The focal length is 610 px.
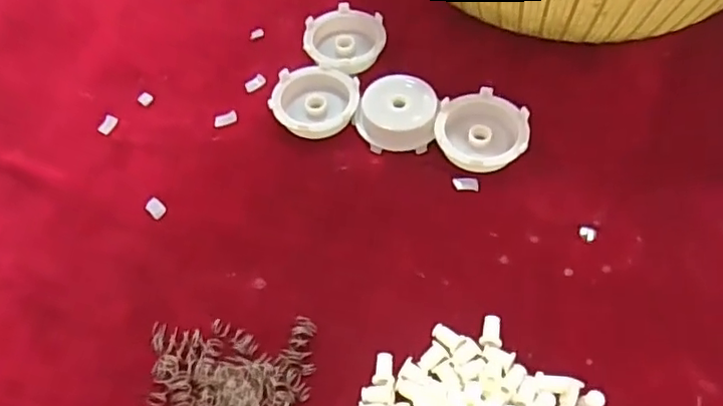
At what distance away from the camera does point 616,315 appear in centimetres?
33.1

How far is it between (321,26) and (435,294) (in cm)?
22.1

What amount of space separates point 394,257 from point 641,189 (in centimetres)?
15.6

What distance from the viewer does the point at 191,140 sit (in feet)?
1.344

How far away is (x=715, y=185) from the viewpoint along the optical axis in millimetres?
367

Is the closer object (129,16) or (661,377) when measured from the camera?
(661,377)

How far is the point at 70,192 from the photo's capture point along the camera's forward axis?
0.382 m

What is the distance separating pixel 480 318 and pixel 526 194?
8.9 cm

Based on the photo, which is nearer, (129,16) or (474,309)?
(474,309)

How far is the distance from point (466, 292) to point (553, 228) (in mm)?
70

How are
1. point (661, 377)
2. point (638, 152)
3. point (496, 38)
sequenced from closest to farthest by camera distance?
point (661, 377) < point (638, 152) < point (496, 38)

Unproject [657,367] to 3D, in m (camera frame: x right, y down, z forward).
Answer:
(0.152, 0.084, 0.314)

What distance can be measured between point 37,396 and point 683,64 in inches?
17.40

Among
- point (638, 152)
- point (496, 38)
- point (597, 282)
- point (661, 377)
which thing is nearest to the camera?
point (661, 377)

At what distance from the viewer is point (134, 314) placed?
33.3 centimetres

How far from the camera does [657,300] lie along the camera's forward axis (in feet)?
1.095

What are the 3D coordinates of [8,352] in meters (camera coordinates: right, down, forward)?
(-0.190, 0.081, 0.325)

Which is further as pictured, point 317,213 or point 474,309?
point 317,213

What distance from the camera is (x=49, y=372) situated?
0.320 m

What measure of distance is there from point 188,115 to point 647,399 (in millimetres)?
330

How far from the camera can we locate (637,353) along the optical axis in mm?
319

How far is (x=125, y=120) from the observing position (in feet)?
1.385

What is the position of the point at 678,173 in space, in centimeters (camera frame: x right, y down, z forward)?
(19.3, -1.8, 37.2)
